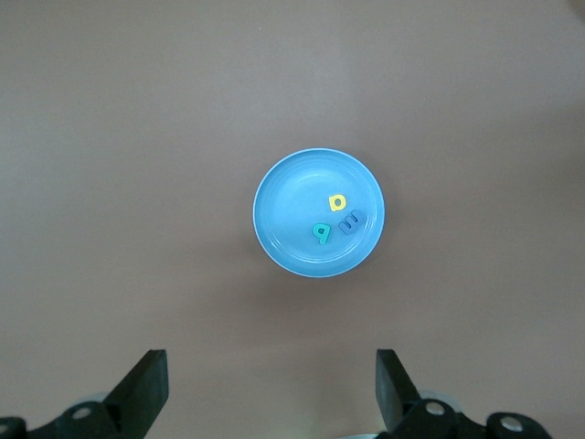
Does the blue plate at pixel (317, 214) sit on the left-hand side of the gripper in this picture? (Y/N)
N.

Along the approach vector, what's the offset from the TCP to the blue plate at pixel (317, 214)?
38.8cm.

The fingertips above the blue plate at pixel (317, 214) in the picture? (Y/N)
N.

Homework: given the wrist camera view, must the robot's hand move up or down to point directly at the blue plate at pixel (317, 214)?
Up.

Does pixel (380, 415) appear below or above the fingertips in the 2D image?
Below.

